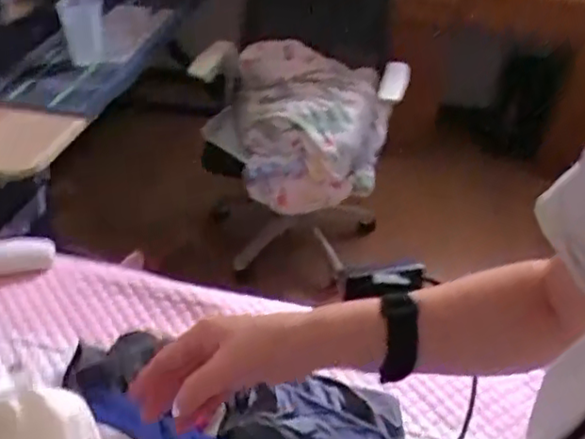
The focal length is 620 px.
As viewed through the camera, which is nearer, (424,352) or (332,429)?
(424,352)

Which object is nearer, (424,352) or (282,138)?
(424,352)

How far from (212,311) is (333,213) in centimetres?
88.5

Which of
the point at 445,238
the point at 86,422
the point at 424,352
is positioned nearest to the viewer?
the point at 424,352

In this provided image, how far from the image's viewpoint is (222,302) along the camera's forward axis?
1.063 m

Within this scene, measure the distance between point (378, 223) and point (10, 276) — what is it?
1.142 metres

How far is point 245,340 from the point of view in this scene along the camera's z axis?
464 mm

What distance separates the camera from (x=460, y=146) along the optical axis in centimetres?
193.8

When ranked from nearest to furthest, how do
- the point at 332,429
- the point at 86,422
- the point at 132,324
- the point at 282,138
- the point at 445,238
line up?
the point at 86,422 < the point at 332,429 < the point at 132,324 < the point at 282,138 < the point at 445,238

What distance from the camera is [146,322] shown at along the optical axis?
103.9 cm

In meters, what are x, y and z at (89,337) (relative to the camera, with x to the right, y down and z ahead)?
(-0.324, 0.189, 0.998)

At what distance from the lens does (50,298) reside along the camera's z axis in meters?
1.047

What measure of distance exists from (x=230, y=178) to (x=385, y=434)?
1.072 m

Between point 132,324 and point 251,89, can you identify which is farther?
point 251,89

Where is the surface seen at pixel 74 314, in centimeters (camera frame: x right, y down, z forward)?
(-36.2, 15.8, 103.9)

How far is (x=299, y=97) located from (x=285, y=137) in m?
0.113

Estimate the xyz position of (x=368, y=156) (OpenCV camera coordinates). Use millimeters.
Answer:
(203, -167, 1663)

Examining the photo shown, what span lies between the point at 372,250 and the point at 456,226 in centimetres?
31.6

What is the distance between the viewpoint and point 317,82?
5.681 ft

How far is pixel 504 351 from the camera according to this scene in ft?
1.567

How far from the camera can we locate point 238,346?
0.463 m

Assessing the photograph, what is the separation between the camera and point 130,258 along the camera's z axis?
1.627 metres

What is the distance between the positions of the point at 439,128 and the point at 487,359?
1477 millimetres
